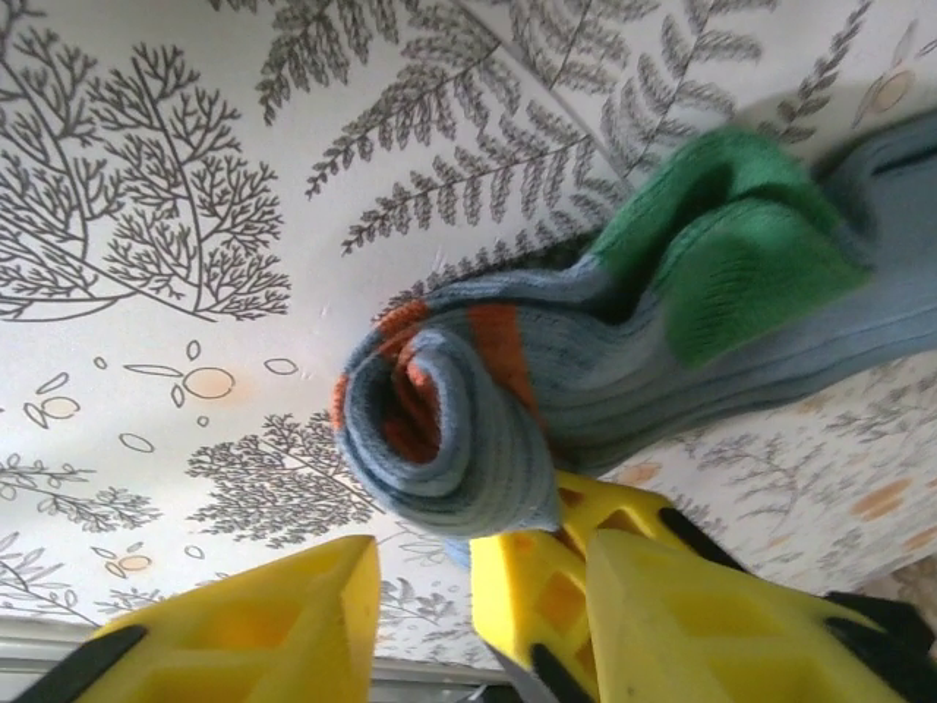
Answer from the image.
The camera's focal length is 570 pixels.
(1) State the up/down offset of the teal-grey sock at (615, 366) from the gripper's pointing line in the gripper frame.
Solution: From the hand camera's perspective, the teal-grey sock at (615, 366) is offset from the gripper centerline by 1.6 cm up.
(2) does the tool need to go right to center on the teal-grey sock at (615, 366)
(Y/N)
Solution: Y.
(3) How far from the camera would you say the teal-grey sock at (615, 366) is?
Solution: From where the picture was taken, the teal-grey sock at (615, 366) is about 12.1 cm away.
